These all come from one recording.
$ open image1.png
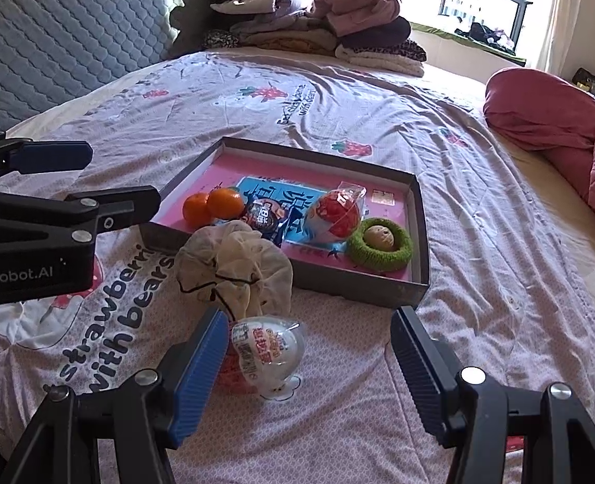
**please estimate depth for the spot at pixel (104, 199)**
0.120m

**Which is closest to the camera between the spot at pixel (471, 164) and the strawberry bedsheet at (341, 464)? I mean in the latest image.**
the strawberry bedsheet at (341, 464)

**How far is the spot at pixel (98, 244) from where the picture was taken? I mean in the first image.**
0.314m

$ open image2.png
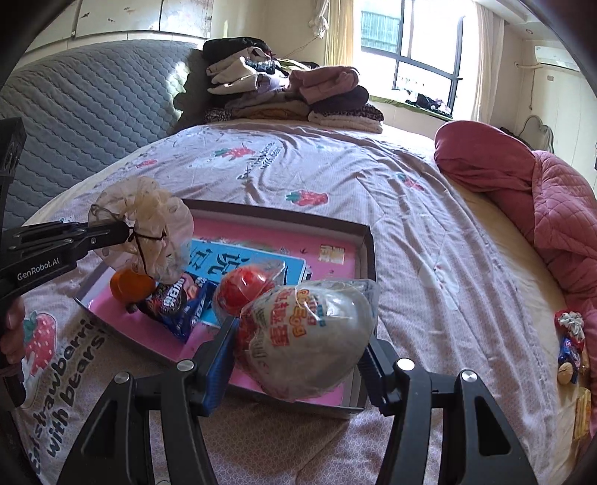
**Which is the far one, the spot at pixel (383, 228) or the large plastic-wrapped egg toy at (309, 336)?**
the spot at pixel (383, 228)

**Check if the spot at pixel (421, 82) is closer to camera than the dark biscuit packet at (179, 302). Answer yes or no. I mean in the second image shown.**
no

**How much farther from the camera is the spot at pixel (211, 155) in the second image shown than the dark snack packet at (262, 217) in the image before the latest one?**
0.200m

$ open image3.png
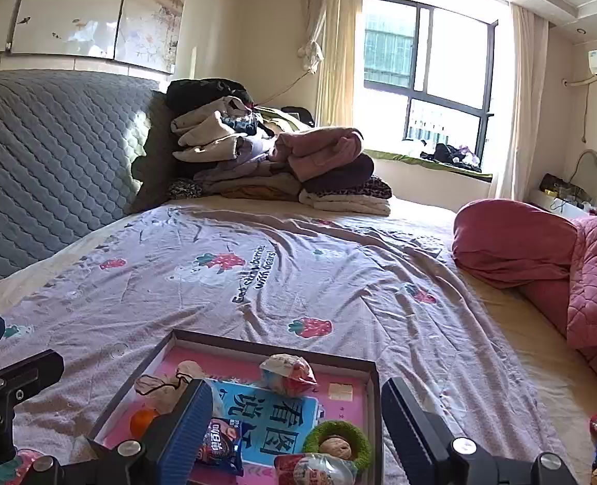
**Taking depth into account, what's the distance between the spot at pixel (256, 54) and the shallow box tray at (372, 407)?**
2.946m

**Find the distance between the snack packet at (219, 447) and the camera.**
0.255m

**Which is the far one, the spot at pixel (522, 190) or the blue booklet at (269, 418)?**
the spot at pixel (522, 190)

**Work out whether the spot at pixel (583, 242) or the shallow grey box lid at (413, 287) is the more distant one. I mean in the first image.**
the spot at pixel (583, 242)

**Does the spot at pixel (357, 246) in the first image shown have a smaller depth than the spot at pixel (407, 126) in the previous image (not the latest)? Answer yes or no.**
yes

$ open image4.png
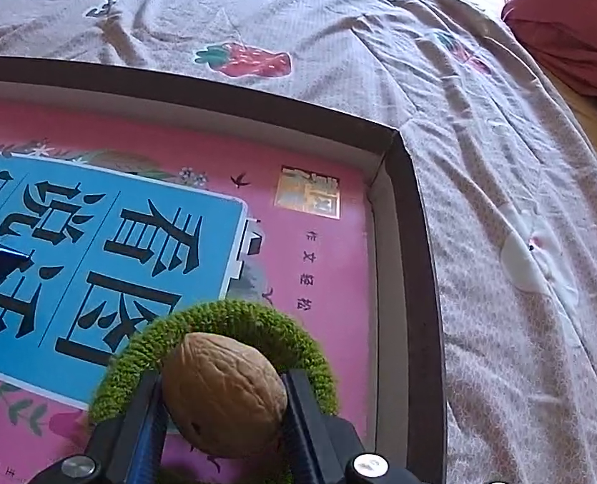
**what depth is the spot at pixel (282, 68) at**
0.317m

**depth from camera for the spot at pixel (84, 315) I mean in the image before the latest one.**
0.474m

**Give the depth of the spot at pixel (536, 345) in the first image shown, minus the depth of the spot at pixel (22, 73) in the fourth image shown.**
0.052m

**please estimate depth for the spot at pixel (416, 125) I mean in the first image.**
0.651m

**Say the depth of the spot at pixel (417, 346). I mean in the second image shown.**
0.185m

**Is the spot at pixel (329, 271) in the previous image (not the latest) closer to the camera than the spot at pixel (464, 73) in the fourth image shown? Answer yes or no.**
no

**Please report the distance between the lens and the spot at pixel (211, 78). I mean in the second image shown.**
0.975m

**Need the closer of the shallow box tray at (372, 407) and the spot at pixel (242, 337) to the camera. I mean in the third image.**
the shallow box tray at (372, 407)

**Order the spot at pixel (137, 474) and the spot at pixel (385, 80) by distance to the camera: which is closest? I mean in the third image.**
the spot at pixel (137, 474)

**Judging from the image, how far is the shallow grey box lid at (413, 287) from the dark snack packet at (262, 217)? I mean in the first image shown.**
0.165m

